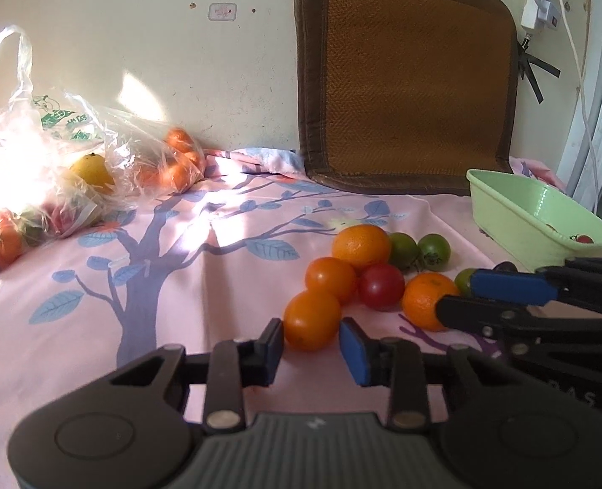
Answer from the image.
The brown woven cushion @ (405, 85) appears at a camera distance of 38 centimetres.
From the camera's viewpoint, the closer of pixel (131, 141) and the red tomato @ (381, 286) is the red tomato @ (381, 286).
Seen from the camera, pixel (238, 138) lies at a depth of 40 centimetres.
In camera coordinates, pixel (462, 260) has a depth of 25 centimetres.
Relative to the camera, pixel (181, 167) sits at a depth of 33 centimetres.
